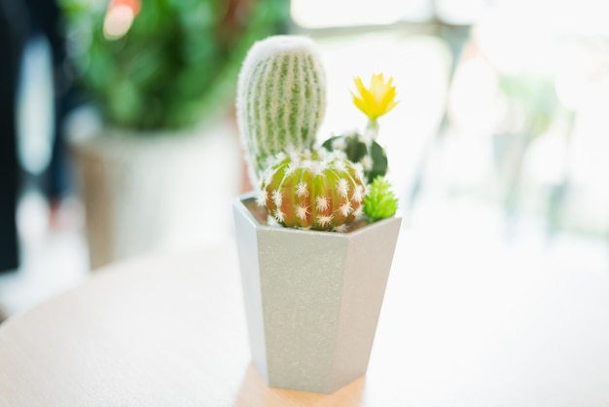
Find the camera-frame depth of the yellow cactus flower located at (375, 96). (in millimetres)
516mm
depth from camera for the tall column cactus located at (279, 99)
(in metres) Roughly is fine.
0.52m
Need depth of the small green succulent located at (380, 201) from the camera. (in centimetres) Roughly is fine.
51cm
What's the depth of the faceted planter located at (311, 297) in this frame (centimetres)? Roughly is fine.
50cm
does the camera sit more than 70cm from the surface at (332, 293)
no
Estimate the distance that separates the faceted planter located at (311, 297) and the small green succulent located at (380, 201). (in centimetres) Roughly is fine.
6cm
